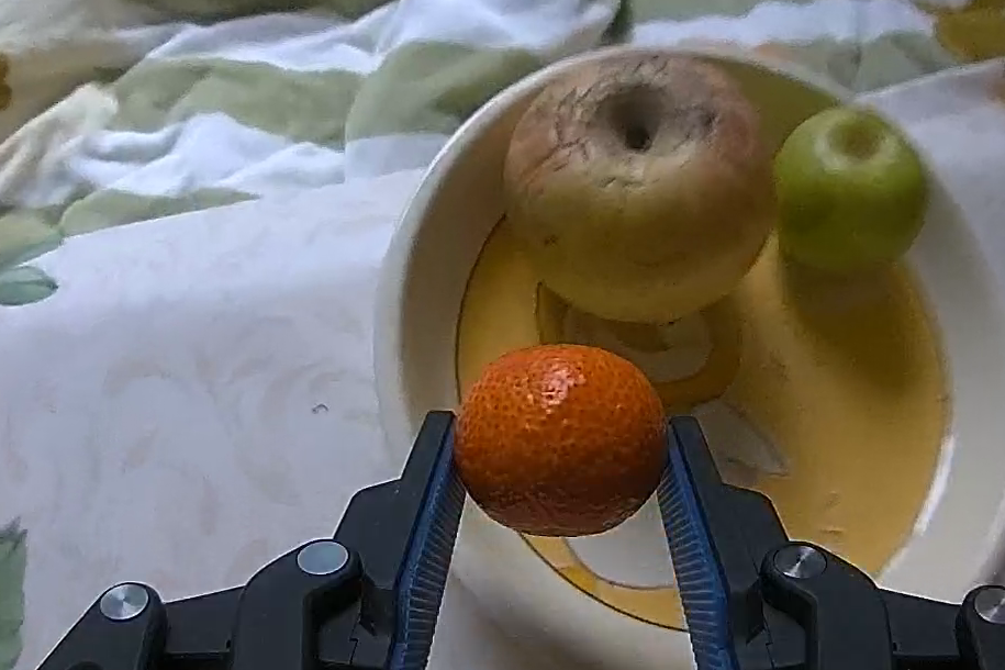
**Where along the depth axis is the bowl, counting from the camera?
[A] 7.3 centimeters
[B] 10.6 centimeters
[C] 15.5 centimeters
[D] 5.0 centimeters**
C

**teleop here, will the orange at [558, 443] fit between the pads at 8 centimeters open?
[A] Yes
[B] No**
A

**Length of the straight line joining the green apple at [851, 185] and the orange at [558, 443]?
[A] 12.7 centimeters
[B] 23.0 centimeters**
A

